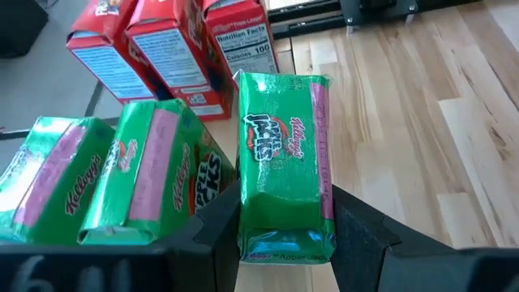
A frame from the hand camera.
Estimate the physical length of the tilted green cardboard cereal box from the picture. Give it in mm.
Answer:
70 millimetres or so.
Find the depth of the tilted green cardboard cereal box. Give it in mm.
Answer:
Close to 89 millimetres.
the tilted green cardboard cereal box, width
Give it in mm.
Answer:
Around 31 millimetres across.
